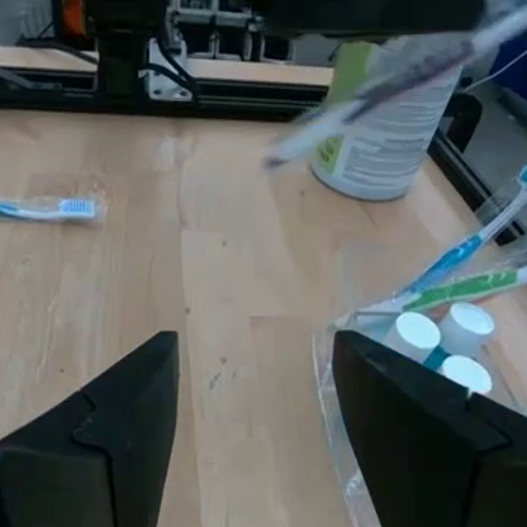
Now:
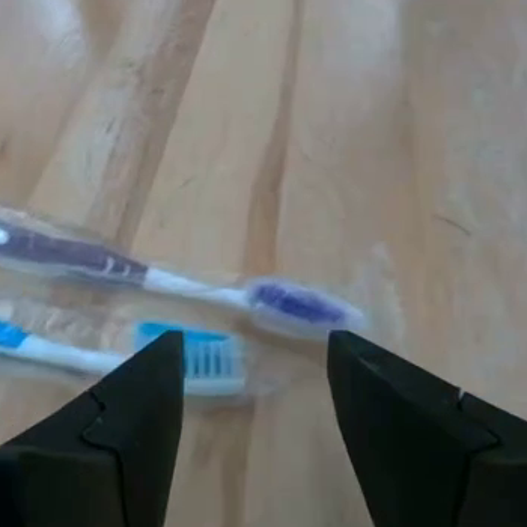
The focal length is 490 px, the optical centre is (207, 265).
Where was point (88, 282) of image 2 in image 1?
out of view
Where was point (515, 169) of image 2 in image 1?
[22, 372]
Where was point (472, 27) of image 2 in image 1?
[41, 269]
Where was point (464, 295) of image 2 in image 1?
out of view
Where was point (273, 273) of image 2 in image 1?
out of view
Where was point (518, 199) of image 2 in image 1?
[14, 392]
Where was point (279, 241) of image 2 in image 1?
out of view
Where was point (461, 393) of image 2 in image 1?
on the gripper
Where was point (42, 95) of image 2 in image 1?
out of view
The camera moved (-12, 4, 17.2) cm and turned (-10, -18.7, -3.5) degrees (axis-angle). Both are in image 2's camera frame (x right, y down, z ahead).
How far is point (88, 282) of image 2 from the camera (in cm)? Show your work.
In image 1: out of view, so can't triangulate
Depth by eye ≈ 15.4 cm
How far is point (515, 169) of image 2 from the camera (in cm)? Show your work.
In image 1: (22, 372)
Lens distortion: small
Corrected for the turn = (22, 372) rotated by (10, 18.7, 3.5) degrees = (189, 274)
Disparity in x = 189 - 515 = -326 px
Pixels from centre = 189 - 207 = -18 px
Depth = (focal length · move right - pixels from centre · move ahead) / disparity = (490 · (-12) - (-18) · 17.2) / (-326) = (-5880 - (-309.6)) / (-326) = -5570.4 / (-326) = 17.1 cm
